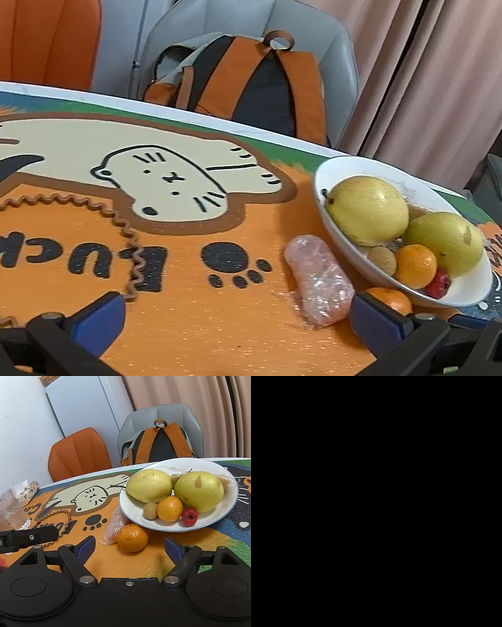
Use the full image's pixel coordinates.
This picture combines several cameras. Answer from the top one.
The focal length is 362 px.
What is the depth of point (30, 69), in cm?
76.7
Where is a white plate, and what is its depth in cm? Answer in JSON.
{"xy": [471, 298], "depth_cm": 25.6}
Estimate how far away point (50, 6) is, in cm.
70.7
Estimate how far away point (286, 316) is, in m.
0.238
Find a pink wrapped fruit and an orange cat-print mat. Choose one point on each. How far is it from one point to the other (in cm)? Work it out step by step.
Pink wrapped fruit: pixel (319, 279), depth ~ 24.8 cm
Orange cat-print mat: pixel (195, 338), depth ~ 20.6 cm
Offset in the image plane ~ 8.7 cm
Depth offset = 24.8 - 20.6 = 4.2 cm
Total distance = sqrt(offset in the image plane**2 + depth offset**2) = sqrt(8.7**2 + 4.2**2) = 9.7 cm
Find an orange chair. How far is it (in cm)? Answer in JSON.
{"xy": [15, 18], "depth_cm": 68.9}
